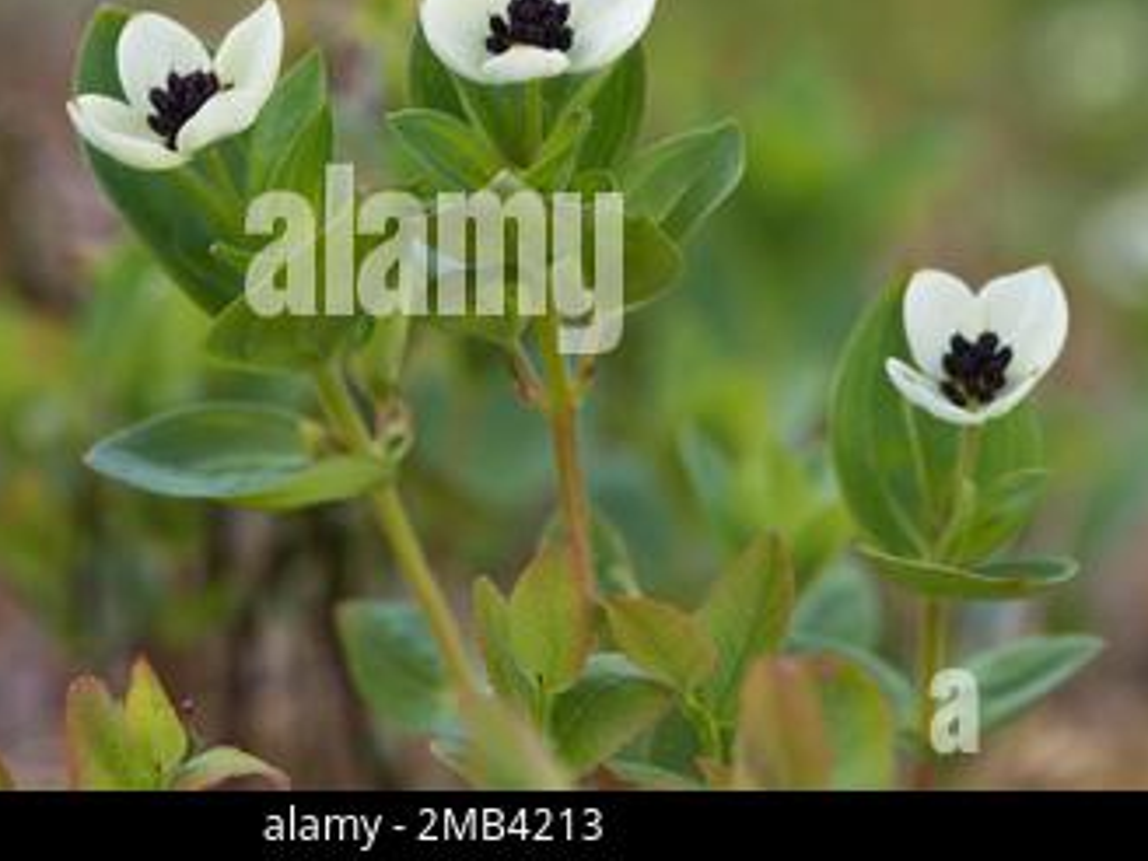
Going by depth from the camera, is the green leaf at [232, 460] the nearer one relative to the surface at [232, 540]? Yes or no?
yes
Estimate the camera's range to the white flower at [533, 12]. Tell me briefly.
Maybe 0.321 metres.
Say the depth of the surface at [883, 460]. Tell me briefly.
Roughly 0.339 metres from the viewpoint.
